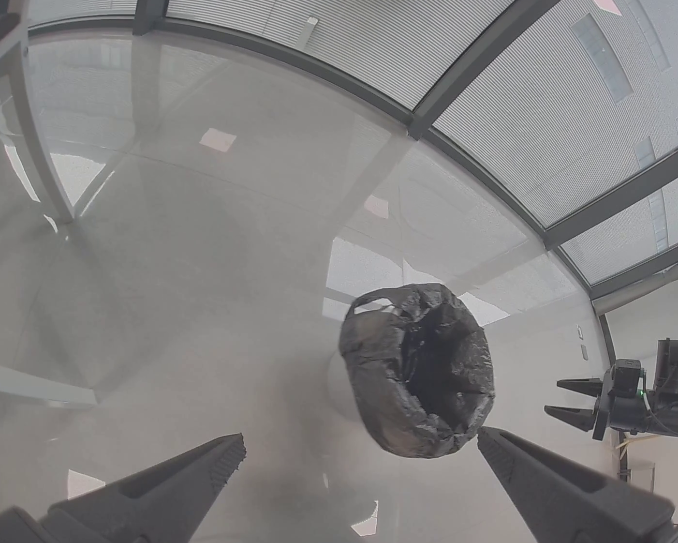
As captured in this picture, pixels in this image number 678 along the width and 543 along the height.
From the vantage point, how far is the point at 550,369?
0.917 m

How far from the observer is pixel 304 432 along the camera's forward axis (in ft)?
1.310

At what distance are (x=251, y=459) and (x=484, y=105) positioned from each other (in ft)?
5.409

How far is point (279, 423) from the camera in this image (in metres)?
0.391

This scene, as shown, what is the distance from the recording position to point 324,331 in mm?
516

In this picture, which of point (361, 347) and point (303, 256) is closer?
point (361, 347)

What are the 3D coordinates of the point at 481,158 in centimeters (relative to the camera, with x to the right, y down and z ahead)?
(82.9, -70.6, 131.6)

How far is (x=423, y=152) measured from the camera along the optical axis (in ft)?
3.862

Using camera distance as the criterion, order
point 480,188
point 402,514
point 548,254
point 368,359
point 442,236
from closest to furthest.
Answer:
point 368,359, point 402,514, point 442,236, point 480,188, point 548,254

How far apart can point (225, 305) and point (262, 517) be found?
0.392 meters

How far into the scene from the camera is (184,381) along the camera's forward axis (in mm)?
358

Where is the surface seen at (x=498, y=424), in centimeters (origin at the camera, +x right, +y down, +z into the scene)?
(52.4, 48.6, 62.0)

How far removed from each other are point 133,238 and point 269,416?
0.435m

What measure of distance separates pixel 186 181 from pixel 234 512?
678mm

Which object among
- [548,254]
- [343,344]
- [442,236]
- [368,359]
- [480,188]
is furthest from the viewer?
[548,254]

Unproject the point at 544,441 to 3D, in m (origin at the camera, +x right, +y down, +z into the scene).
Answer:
(0.873, 0.687, 0.692)

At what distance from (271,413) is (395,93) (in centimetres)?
145.9

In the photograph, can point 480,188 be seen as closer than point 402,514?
No

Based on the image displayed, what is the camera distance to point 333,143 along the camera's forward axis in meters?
0.847

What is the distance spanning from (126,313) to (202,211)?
10.38 inches

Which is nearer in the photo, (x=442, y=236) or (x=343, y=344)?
(x=343, y=344)

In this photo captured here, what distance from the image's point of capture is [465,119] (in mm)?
1152

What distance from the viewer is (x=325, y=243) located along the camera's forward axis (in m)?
0.625
